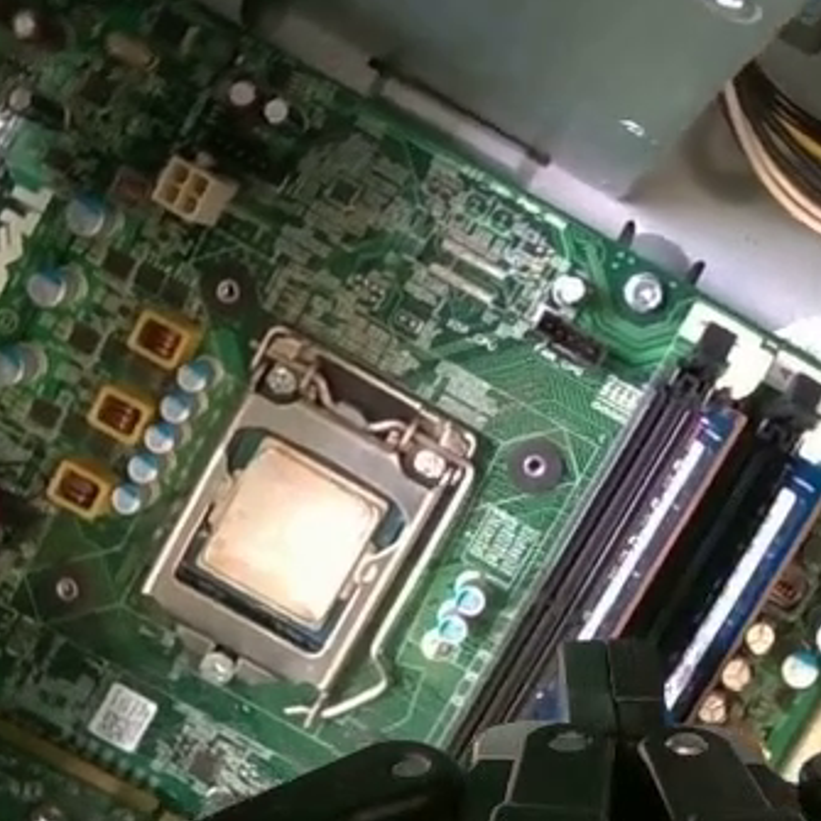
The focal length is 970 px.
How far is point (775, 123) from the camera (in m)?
0.19
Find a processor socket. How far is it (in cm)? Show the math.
Location: (322, 506)
Endpoints: (241, 665), (383, 383)
Size in the image = sqrt((383 - 241)**2 + (665 - 383)**2) = 316 px
Real size ~ 6.9 cm
Distance from the camera = focal length * real size / size in the image = 970 * 6.9 / 316 = 21.2 cm
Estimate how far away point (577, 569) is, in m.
0.20
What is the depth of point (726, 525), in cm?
19.1
